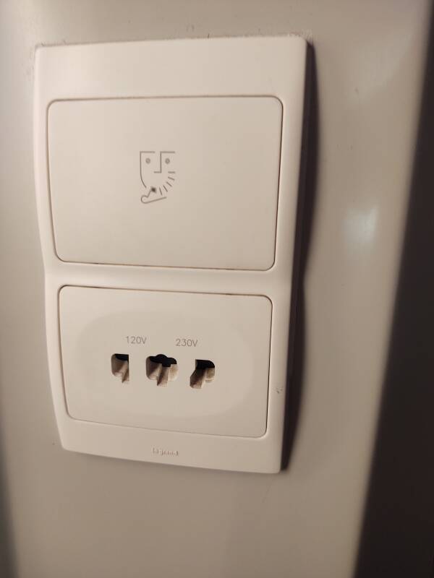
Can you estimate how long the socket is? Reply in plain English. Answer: Roughly 7.6 cm.
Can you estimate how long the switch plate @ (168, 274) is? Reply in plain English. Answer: Roughly 14.3 cm.
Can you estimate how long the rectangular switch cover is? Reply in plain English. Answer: Roughly 14.4 cm.
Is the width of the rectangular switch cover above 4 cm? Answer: Yes
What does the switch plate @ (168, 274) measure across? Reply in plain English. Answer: I'd put it at 8.6 cm.
